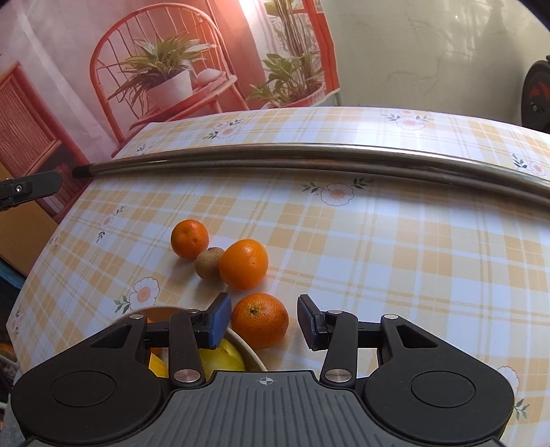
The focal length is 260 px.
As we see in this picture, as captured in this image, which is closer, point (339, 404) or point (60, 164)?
point (339, 404)

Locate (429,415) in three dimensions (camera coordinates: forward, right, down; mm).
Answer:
(36, 35, 37)

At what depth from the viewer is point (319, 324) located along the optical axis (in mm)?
101

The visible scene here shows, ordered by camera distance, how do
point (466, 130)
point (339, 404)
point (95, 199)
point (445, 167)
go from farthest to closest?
1. point (95, 199)
2. point (466, 130)
3. point (445, 167)
4. point (339, 404)

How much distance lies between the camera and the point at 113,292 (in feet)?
0.799

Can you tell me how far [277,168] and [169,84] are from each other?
1.870 feet

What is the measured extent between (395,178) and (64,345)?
411 millimetres

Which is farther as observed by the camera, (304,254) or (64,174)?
(64,174)

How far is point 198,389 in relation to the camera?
0.050 metres

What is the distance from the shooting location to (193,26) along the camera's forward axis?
1.738ft

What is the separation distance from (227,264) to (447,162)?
0.208m

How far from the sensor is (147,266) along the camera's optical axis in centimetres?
24.9

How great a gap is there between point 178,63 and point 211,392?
0.794 meters

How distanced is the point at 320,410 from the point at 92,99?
769 mm

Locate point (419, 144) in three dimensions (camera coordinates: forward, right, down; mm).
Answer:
(237, 177, -108)

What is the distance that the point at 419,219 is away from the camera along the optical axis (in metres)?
0.185

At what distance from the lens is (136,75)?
0.533m

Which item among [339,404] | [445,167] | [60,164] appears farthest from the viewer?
[60,164]

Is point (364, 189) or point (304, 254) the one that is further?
point (364, 189)

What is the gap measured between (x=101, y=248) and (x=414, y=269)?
35.7 centimetres

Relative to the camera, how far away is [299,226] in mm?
221

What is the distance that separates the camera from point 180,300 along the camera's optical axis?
0.697 ft

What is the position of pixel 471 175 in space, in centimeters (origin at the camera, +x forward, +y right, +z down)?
(16.8, 18.7, -5.8)
